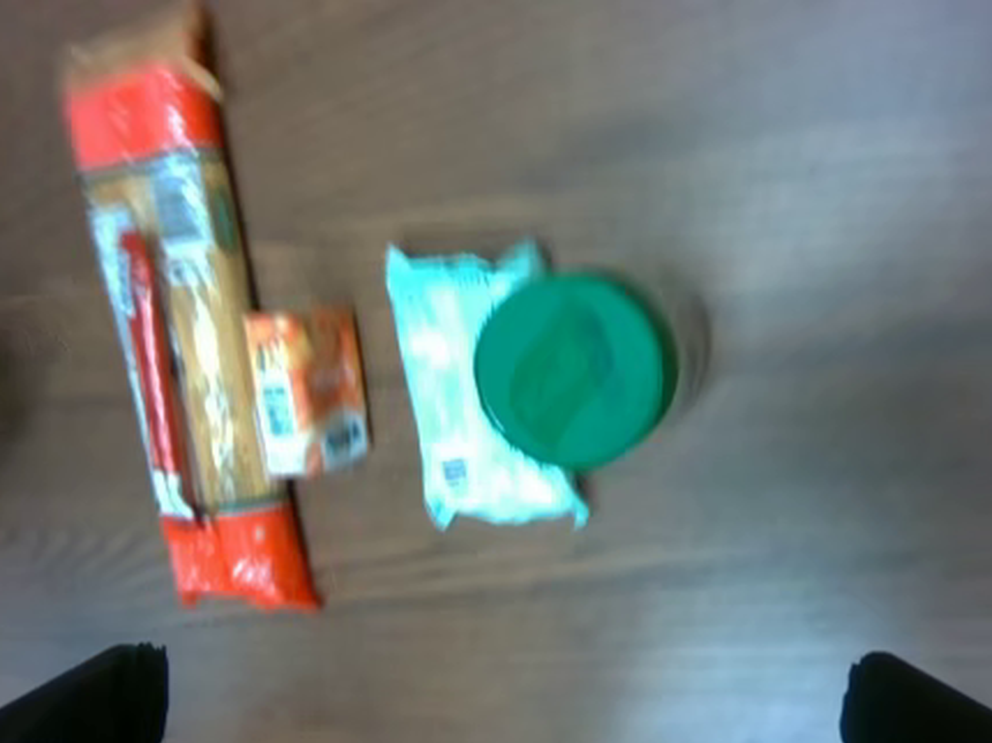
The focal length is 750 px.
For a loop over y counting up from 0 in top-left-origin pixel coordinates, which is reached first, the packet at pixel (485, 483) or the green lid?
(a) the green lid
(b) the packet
a
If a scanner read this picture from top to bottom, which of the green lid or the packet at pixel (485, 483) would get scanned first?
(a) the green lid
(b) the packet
a
